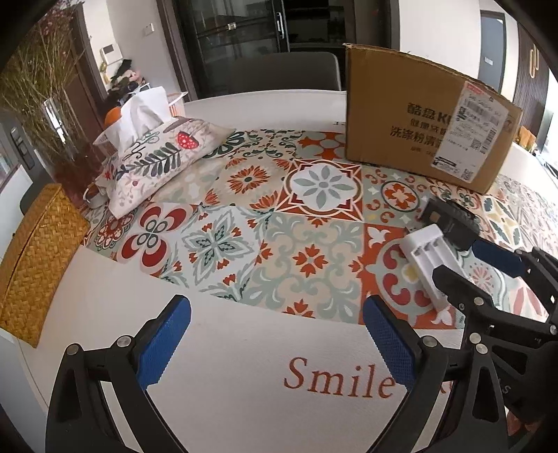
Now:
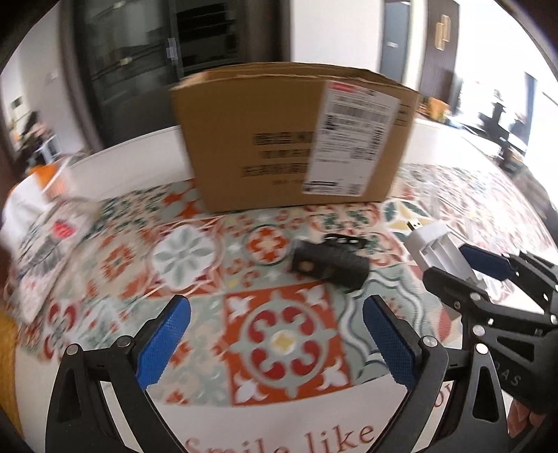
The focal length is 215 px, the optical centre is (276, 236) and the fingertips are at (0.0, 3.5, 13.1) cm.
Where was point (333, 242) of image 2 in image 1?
[453, 206]
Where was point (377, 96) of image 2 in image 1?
[494, 103]
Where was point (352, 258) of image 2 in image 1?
[468, 221]
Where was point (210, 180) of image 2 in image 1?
[363, 130]
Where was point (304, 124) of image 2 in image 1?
[445, 108]
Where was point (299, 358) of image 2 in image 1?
[421, 290]
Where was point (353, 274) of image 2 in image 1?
[468, 233]
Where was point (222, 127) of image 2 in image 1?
[385, 89]
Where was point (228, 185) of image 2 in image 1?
[376, 139]
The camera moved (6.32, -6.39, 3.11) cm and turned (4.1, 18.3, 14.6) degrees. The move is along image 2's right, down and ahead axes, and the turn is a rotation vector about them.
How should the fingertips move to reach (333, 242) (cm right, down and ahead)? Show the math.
Match in image 1: (453, 206)
Lens distortion: too large to triangulate
Depth by eye ~ 19.5 cm
Right of the camera = (x - centre x) * depth / focal length = (333 - 276) * 19.5 / 215 = 5.2 cm
Down from the camera = (y - centre y) * depth / focal length = (242 - 236) * 19.5 / 215 = 0.5 cm
From the fingertips = (right, down, depth) - fingertips = (5.2, 0.5, 19.5) - (0.0, 3.5, 13.1) = (5.2, -3.0, 6.4) cm
Is that point where the fingertips would close? no
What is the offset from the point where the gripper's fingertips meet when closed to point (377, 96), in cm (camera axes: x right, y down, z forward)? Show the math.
Match in image 1: (494, 103)
Lens distortion: too large to triangulate
Depth by eye ~ 14.7 cm
Right of the camera ~ 9.1 cm
Down from the camera ~ -12.7 cm
From the fingertips = (right, down, depth) - fingertips = (9.1, -12.7, 14.7) - (0.0, 3.5, 13.1) = (9.1, -16.2, 1.6) cm
Is that point where the fingertips would close? no
